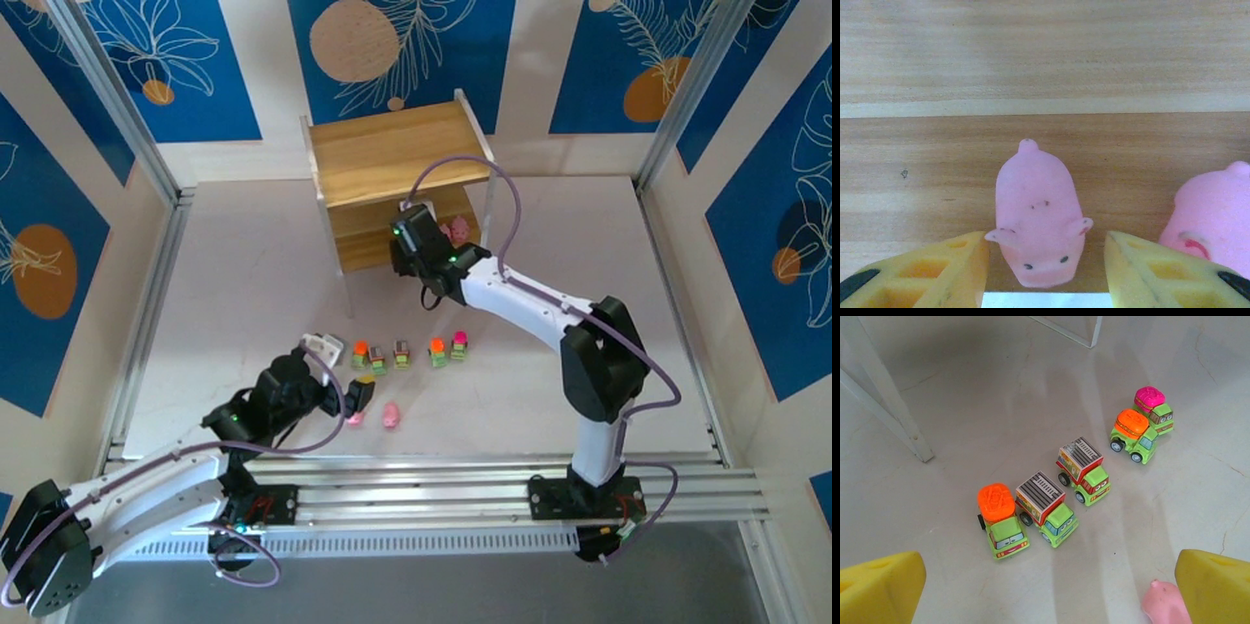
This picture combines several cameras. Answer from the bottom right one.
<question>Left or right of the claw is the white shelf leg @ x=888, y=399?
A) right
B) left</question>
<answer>B</answer>
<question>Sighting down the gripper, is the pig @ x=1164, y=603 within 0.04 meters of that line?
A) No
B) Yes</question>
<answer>A</answer>
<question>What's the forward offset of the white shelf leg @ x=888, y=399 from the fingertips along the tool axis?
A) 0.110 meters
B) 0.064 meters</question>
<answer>A</answer>
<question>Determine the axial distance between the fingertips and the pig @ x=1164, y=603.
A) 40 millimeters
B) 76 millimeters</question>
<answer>A</answer>
